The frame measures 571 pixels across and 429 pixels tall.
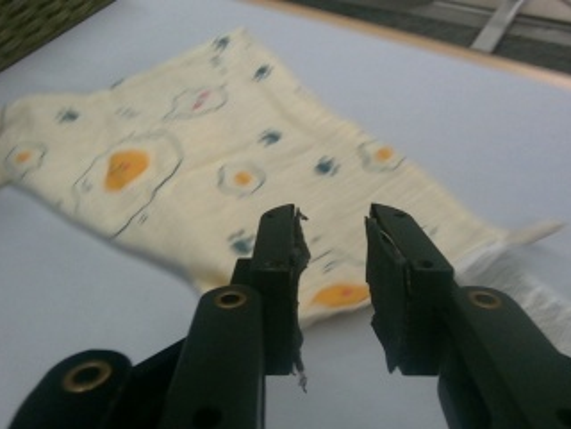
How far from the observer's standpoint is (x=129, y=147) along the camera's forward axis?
0.297 meters

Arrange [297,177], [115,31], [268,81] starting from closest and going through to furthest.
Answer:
[297,177] → [268,81] → [115,31]

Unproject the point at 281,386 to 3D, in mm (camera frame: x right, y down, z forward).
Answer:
(-2, 84, 189)

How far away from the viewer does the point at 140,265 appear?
238mm

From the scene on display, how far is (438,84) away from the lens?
0.286 meters

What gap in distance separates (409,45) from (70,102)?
0.954ft

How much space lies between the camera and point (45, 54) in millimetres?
384

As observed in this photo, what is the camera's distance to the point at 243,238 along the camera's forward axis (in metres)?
0.237

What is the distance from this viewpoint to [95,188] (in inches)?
10.94

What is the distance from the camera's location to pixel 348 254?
0.222 meters

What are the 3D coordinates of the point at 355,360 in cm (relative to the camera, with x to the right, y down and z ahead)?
(3.5, 7.2, 19.0)

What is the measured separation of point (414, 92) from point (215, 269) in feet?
0.633

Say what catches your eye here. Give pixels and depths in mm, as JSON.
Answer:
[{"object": "cloth", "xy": [190, 168], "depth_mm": 277}]

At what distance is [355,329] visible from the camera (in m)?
0.198

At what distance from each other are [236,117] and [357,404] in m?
0.215

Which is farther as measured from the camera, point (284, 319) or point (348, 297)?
point (348, 297)

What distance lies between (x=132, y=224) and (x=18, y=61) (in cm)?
25.6

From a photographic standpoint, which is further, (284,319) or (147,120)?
(147,120)
